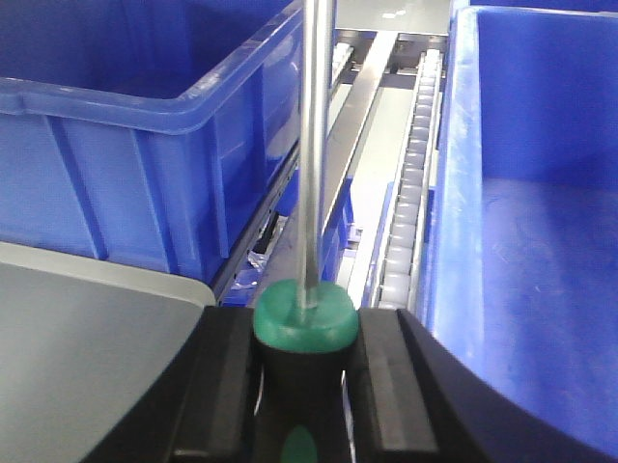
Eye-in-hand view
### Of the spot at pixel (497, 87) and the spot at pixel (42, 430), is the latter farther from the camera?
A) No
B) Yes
A)

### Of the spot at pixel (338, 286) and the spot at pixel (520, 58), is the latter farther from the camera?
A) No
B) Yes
B)

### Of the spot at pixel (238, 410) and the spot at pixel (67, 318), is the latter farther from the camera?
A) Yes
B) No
A)

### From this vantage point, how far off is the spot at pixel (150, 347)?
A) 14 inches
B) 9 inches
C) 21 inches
A)

